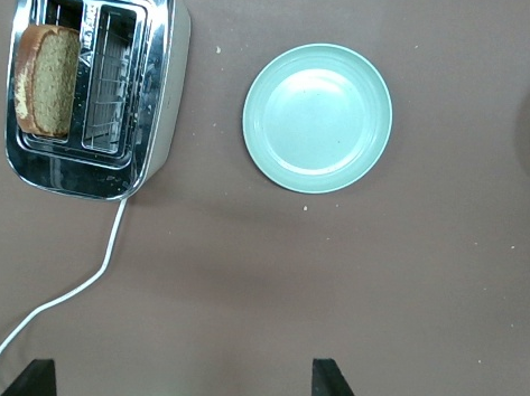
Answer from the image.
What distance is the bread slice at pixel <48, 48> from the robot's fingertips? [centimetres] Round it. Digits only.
34

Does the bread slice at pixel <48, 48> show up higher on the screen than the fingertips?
yes

